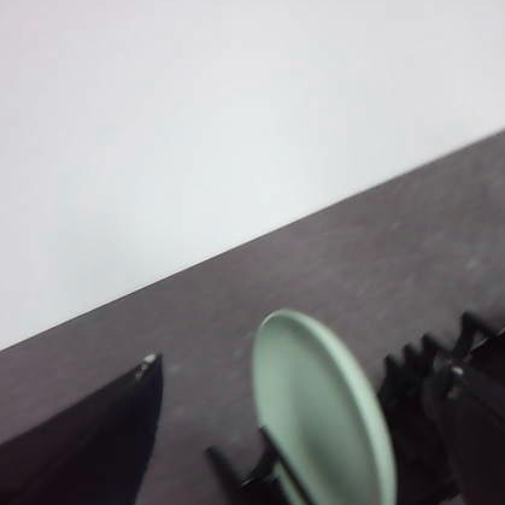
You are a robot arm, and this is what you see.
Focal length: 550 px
the green plate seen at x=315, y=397 side-to-side offset relative to the gripper (mm)	right by 14
wrist frame vert delta from the tool axis to the green plate (mm)	down by 198
camera range to the green plate (mm)	465
